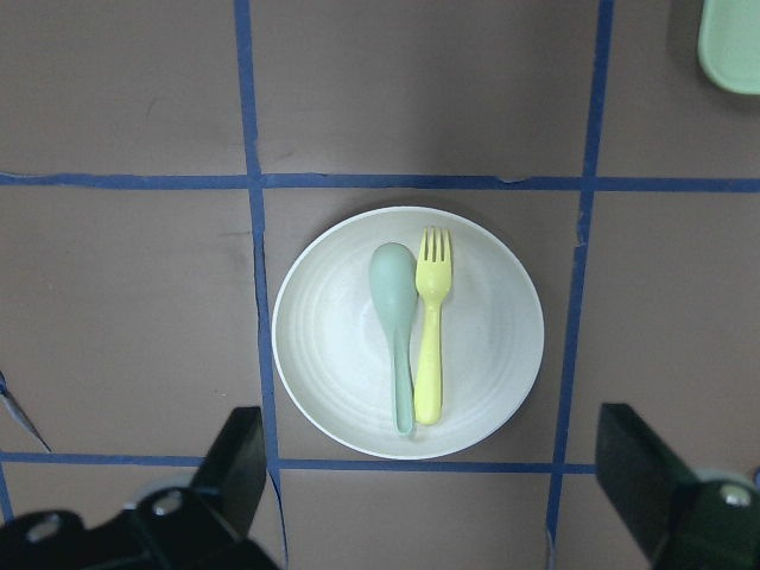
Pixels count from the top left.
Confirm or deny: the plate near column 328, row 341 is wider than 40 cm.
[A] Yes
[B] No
B
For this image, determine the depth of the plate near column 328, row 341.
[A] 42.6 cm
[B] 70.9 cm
A
